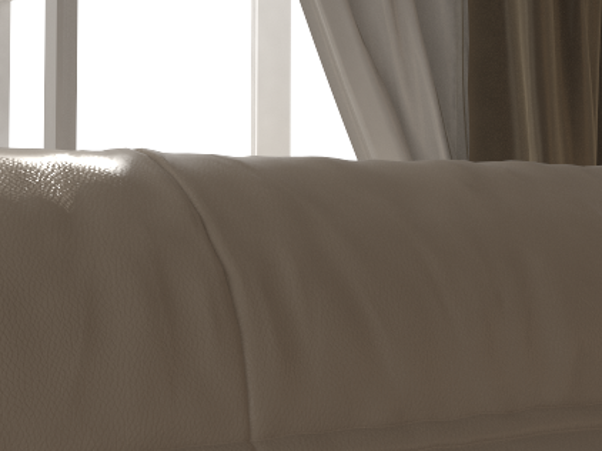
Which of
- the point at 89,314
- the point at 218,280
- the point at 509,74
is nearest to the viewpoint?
the point at 89,314

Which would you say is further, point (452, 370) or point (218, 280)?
point (452, 370)

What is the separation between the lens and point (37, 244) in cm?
92

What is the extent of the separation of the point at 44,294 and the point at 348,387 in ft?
0.81

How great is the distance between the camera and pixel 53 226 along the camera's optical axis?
0.94 m

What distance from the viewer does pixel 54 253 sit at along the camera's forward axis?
3.03ft

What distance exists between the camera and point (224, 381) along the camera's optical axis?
94 cm

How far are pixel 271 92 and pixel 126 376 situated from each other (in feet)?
6.30

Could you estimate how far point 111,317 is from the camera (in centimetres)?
91

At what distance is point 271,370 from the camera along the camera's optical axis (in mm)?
954

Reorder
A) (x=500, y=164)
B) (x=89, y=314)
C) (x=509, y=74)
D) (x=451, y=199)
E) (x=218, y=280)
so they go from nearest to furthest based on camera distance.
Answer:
(x=89, y=314)
(x=218, y=280)
(x=451, y=199)
(x=500, y=164)
(x=509, y=74)

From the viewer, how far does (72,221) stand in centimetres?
96

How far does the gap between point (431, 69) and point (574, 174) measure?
745 mm

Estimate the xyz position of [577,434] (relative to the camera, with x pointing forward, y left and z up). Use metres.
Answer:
(1.07, -0.23, -0.18)

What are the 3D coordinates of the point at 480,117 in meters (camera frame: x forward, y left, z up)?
(1.94, -0.28, 0.17)

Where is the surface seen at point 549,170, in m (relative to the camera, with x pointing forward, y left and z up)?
(1.32, -0.26, 0.06)

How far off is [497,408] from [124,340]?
33 cm

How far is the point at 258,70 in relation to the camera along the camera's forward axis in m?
2.76

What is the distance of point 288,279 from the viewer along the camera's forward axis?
1.00 meters

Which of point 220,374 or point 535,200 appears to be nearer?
point 220,374

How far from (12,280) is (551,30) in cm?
121

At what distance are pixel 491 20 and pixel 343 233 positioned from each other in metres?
0.98

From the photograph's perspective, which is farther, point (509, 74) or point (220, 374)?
point (509, 74)
